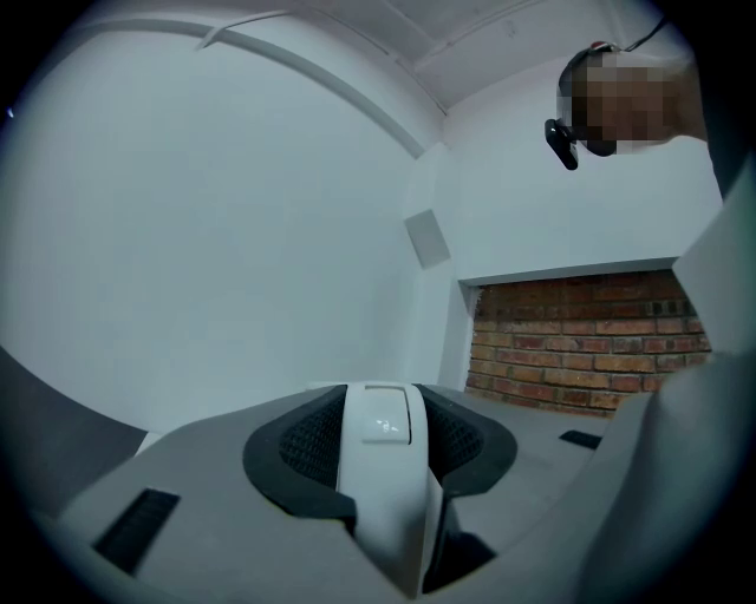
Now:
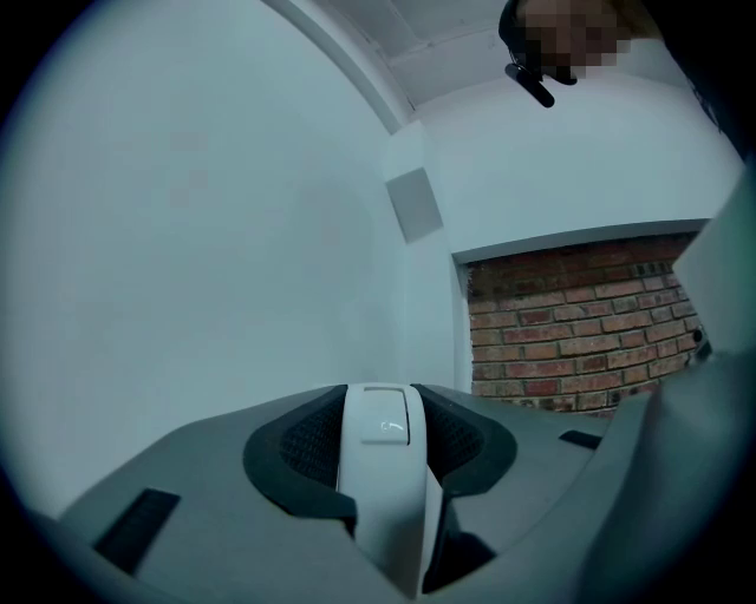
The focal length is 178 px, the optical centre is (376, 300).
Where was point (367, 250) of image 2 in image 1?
[382, 286]
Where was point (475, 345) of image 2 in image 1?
[473, 357]
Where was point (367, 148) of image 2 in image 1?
[388, 191]
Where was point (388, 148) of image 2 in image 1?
[411, 178]
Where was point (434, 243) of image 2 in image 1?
[442, 272]
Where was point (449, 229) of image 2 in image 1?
[457, 258]
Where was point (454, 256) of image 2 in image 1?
[460, 282]
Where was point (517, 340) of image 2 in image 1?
[508, 360]
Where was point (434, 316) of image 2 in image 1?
[432, 333]
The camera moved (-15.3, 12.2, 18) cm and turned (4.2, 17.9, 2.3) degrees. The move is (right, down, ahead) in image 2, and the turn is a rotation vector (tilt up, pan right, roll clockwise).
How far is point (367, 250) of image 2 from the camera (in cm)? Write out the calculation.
In image 1: (382, 286)
Lens distortion: small
Corrected for the turn = (382, 286) rotated by (-4.2, -17.9, -2.3) degrees = (325, 300)
Disparity in y = 300 - 250 = 50 px
Pixels from centre = 300 - 300 = 0 px
Depth = (focal length × move down - pixels from centre × move ahead) / disparity = (178 × 12.2 - 0 × 18) / 50 = (2171.6 - 0) / 50 = 2171.6 / 50 = 43.4 cm
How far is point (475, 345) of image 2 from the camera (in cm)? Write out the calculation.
In image 1: (473, 357)
Lens distortion: too large to triangulate
Estimated depth ≈ 56.0 cm
